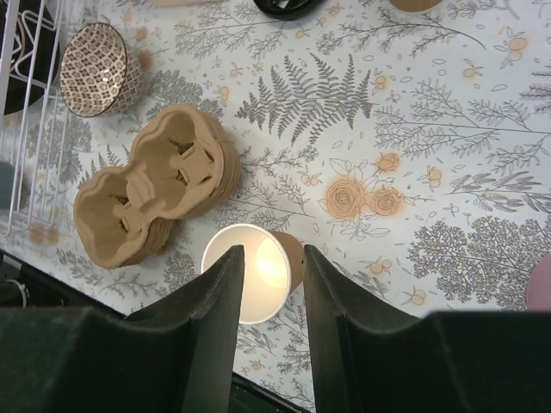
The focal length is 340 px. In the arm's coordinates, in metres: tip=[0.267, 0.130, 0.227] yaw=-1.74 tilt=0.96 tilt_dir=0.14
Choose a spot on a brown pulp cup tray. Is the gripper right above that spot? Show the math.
Brown pulp cup tray: pixel (182, 169)
Spot straight below the gripper: (358, 234)
Offset right in the image ≈ -0.190 m
Offset up in the image ≈ 0.072 m
Image right, in the arm's axes = (cos(yaw), sin(yaw)) = (cos(-1.74), sin(-1.74)) = (-0.168, -0.986)
Image up, in the arm's axes = (-sin(yaw), cos(yaw)) = (0.986, -0.168)
Move = offset right × image right + offset up × image up = -0.190 × (-0.168, -0.986) + 0.072 × (0.986, -0.168) = (0.103, 0.175) m
Goal = tip + move = (0.267, 0.130) + (0.103, 0.175) = (0.370, 0.305) m
Distance to move = √(0.103² + 0.175²) = 0.203 m
Lined up (within 0.02 m)? 0.203 ≥ 0.02, so no
